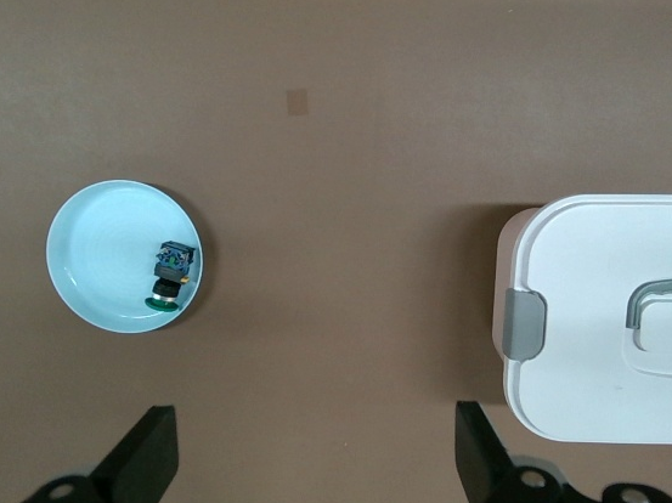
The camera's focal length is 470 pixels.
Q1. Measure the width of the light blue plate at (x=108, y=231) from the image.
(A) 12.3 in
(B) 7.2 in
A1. B

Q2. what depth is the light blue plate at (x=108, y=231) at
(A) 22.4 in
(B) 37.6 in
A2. A

